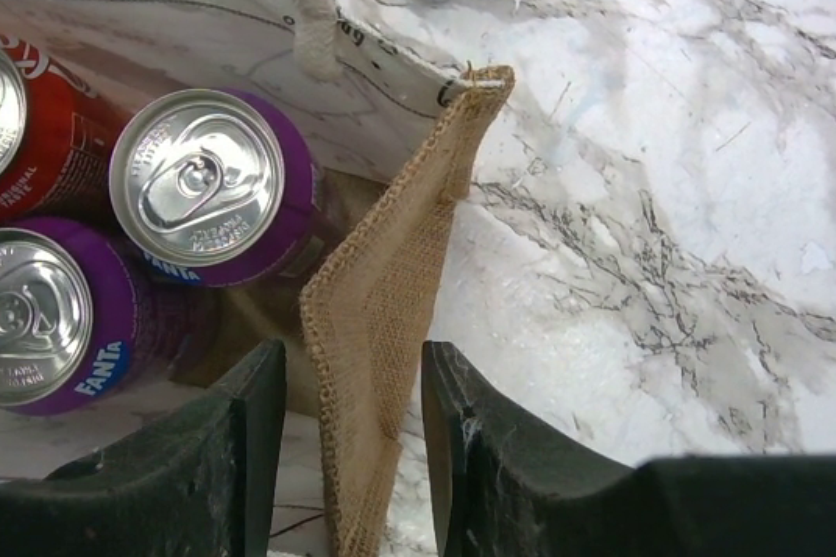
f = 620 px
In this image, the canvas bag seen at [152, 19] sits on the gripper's left.
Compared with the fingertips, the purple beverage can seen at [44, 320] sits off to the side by 4in left.
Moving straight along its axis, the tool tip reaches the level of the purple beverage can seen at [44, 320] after 1in.
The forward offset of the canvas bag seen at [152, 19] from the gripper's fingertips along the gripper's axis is 4in.
